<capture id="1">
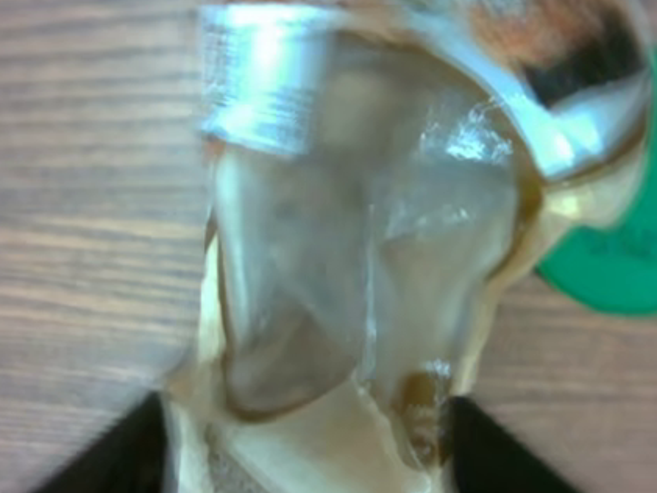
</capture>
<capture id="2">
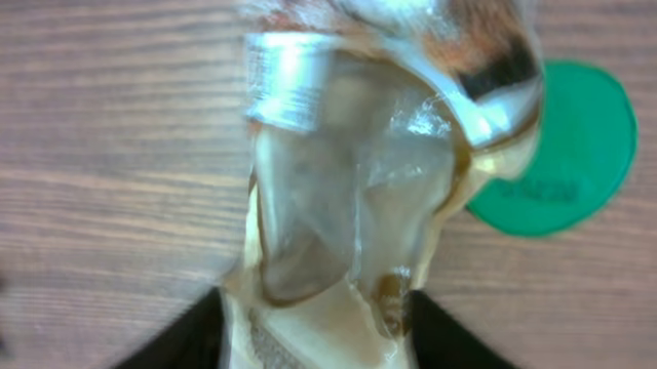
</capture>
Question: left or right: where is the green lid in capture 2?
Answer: right

